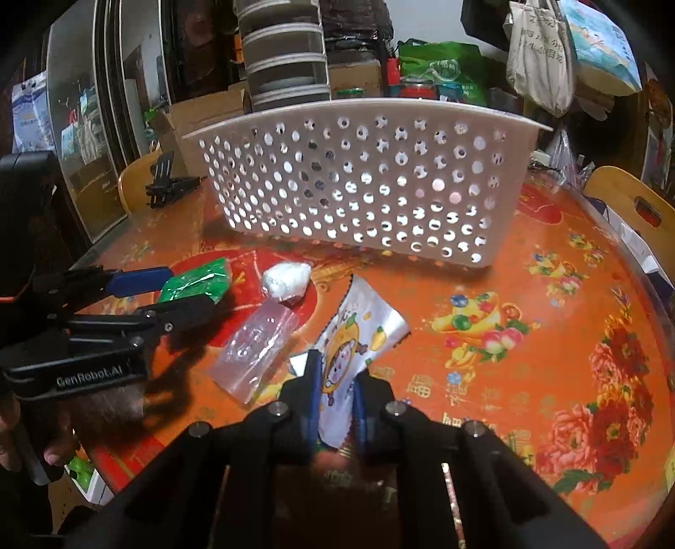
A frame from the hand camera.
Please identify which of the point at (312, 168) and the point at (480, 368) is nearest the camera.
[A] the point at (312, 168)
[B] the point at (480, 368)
B
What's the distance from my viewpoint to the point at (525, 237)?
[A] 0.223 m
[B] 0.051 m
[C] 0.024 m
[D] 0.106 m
A
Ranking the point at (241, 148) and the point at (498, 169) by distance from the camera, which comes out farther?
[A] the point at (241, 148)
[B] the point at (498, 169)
A
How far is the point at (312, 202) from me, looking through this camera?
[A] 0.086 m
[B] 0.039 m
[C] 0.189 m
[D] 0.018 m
C
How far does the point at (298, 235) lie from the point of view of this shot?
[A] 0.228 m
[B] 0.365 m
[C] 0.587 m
A
